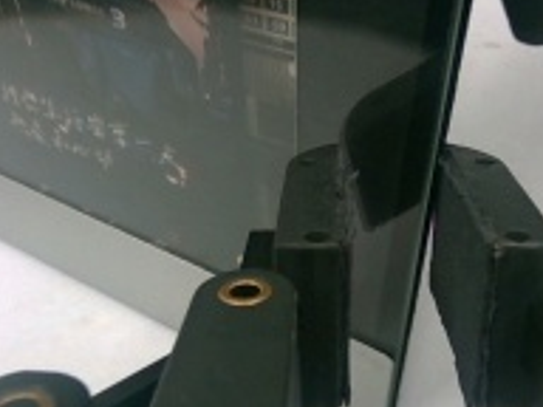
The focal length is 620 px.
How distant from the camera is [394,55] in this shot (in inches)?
3.22

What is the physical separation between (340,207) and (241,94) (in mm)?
30

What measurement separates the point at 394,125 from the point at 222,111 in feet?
0.113

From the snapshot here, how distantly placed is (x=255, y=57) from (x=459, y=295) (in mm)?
48

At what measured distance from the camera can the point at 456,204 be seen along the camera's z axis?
0.089m

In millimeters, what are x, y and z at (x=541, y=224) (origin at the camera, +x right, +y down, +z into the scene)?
(36, 3, 78)

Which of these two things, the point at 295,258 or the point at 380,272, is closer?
the point at 295,258

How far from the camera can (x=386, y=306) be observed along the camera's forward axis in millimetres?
107

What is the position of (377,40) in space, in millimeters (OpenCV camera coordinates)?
(14, -22, 82)

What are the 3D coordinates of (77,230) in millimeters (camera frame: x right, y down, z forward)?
(-52, 7, 174)

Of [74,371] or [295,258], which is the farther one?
[74,371]

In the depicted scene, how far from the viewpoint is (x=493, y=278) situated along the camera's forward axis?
0.076 metres

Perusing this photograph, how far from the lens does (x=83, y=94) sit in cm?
14.3

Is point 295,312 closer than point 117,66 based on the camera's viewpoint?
Yes

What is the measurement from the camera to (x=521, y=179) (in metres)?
0.187

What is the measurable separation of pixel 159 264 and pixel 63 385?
0.093 metres

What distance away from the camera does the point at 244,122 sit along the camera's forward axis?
0.351ft

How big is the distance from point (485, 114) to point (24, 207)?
151 millimetres

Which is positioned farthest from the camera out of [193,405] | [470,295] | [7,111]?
[7,111]

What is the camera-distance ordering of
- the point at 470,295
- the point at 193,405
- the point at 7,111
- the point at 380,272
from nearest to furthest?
the point at 193,405 → the point at 470,295 → the point at 380,272 → the point at 7,111

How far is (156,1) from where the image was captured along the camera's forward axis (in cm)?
10.4

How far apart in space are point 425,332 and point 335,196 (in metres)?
0.085

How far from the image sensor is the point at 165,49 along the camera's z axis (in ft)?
0.363
